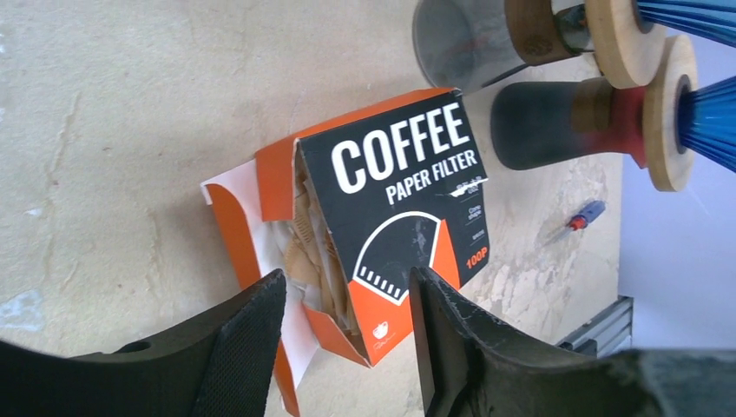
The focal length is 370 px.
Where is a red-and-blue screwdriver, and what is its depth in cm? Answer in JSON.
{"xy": [586, 216], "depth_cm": 50.8}
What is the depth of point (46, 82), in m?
0.152
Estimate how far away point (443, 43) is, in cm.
28.2
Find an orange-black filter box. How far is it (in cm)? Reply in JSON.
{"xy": [366, 182], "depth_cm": 19.5}
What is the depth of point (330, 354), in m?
0.254
